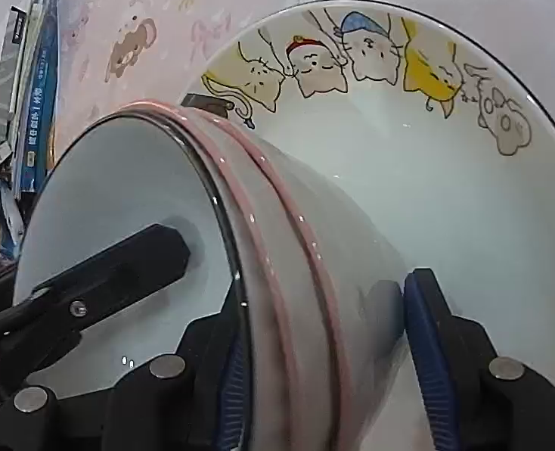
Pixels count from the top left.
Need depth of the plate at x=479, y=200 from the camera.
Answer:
That's 123 mm.
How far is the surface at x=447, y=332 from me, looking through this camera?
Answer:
90 mm.
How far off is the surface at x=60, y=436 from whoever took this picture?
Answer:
71 mm or so.
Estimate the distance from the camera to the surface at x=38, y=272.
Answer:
Maybe 152 mm.
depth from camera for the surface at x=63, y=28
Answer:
About 502 mm.
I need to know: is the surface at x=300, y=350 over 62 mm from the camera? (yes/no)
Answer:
yes
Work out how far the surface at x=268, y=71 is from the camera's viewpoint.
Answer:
Approximately 168 mm.
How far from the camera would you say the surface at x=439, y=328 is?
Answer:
91 mm from the camera.
